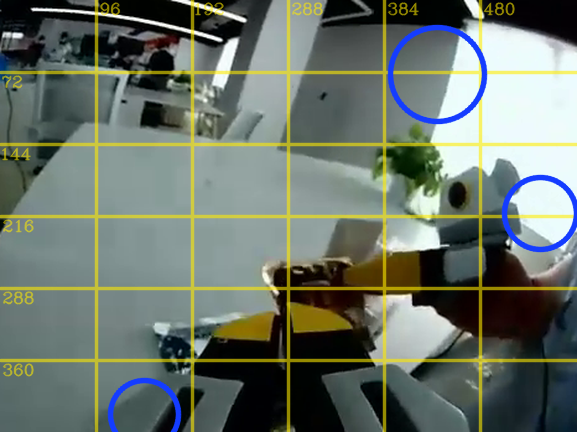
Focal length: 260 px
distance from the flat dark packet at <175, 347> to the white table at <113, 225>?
24.9 cm

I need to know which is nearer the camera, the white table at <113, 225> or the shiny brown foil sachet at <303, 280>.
the shiny brown foil sachet

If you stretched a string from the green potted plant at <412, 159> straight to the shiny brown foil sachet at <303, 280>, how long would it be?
114.3 cm

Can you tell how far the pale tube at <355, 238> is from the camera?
21.4 cm

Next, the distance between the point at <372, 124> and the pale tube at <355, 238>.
302.1 cm

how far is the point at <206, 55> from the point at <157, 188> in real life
544.4 cm

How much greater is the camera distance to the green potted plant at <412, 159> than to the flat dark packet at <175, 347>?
86.2 cm

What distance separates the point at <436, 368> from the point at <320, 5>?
358.9 cm

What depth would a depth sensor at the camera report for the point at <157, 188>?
54.6 cm

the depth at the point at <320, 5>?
249.2 cm

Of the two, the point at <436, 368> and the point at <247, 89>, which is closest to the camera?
the point at <436, 368>

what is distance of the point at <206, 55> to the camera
461.4 cm

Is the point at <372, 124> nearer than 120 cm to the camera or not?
no

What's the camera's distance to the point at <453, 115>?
205.7 cm

